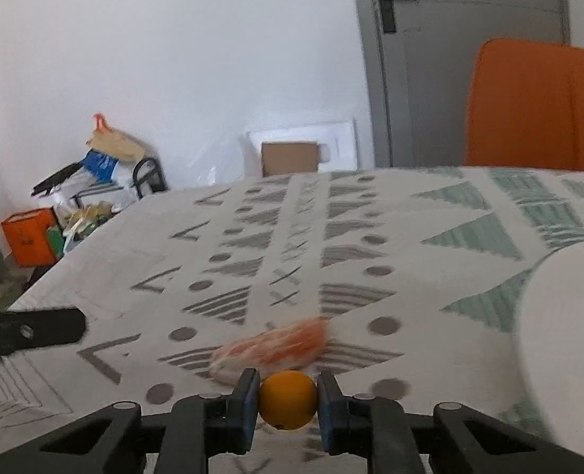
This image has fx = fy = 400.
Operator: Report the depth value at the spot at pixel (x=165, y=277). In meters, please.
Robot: Close to 0.310 m.
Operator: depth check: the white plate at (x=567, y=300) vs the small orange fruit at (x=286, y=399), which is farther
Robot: The white plate is farther.
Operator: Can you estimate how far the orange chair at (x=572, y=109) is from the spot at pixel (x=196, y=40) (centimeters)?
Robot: Just about 145.3 cm.
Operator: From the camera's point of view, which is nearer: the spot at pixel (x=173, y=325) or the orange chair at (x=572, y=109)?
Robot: That's the spot at pixel (x=173, y=325).
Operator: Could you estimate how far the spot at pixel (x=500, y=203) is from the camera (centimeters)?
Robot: The depth is 32.8 cm.
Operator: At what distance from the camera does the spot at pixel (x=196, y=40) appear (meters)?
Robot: Depth: 1.523 m.
